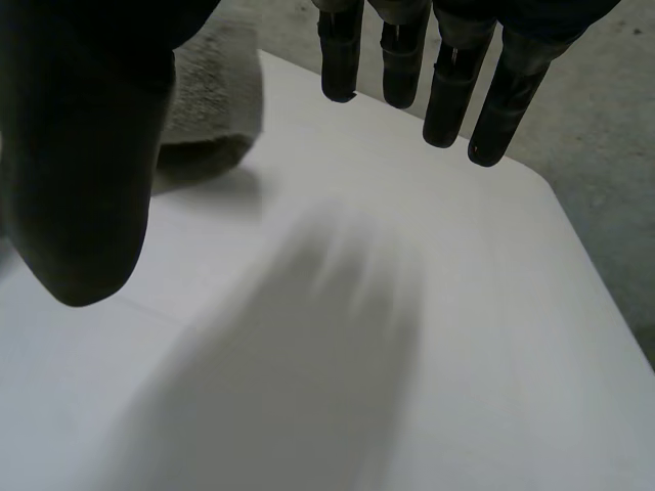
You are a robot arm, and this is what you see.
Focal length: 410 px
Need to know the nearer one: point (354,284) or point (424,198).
point (354,284)
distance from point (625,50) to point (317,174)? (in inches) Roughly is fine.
19 inches
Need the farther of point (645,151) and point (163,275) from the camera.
point (645,151)
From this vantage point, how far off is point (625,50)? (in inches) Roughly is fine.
21 inches
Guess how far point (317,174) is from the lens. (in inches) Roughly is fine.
14 inches
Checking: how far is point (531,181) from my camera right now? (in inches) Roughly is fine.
23 inches
